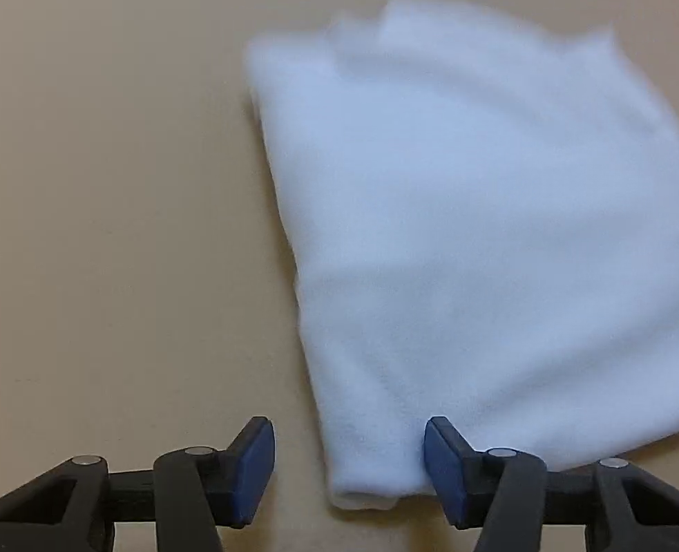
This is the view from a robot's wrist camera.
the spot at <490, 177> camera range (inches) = 7.3
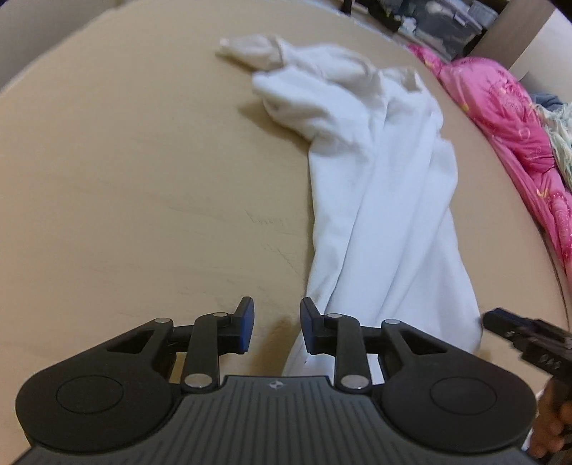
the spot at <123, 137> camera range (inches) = 8.4
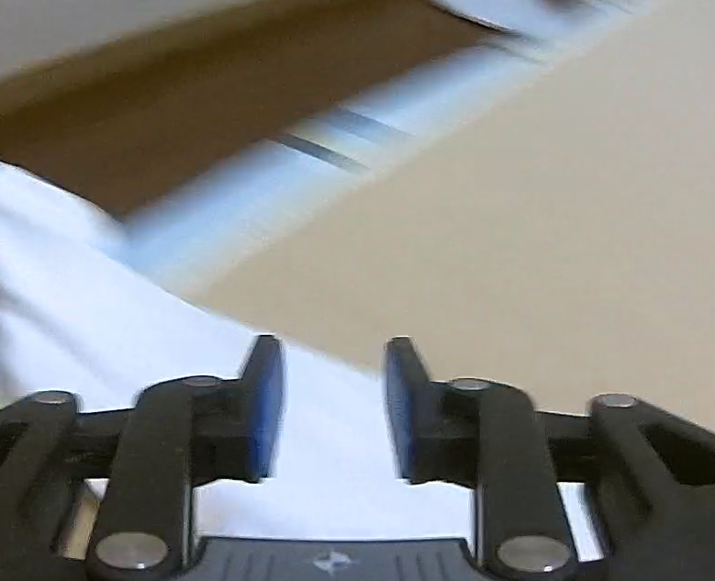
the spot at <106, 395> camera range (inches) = 11.2
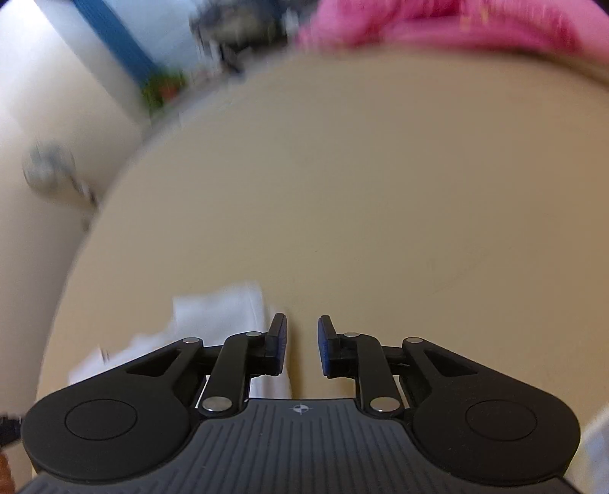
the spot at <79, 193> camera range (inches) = 64.8
